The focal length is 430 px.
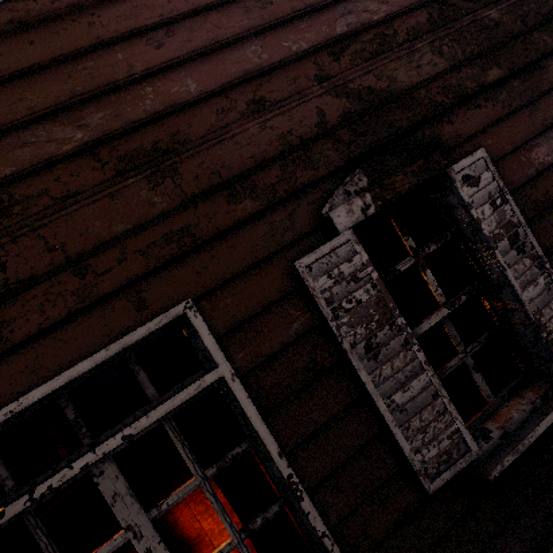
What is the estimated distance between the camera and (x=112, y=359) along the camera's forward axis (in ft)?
6.04

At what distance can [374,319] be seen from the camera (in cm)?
231

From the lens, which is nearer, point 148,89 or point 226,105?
point 148,89

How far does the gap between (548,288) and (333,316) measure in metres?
1.47

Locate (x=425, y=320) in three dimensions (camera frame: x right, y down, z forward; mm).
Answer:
(813, 255, 2534)

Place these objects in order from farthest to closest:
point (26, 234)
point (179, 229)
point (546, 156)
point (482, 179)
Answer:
1. point (546, 156)
2. point (482, 179)
3. point (179, 229)
4. point (26, 234)

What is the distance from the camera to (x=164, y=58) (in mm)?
2153

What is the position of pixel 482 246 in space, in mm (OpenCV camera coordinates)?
(1174, -164, 2711)

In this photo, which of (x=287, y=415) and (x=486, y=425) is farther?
(x=486, y=425)

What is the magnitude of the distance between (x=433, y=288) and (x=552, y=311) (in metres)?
0.78

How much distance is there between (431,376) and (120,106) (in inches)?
81.7

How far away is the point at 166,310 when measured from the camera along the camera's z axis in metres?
1.93

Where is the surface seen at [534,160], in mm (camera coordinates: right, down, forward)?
(1628, -733, 3065)

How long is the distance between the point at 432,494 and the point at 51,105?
8.88 ft

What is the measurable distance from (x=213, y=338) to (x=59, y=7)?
1728 millimetres

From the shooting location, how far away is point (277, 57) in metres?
2.42

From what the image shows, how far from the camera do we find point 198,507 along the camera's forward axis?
5.34 metres

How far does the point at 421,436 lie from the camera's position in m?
2.31

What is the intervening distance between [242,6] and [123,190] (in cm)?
127

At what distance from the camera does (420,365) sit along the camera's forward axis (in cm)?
236

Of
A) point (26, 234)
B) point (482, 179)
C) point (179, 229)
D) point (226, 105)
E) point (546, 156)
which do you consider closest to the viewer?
point (26, 234)

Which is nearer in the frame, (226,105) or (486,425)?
(226,105)

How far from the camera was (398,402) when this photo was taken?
2295 millimetres
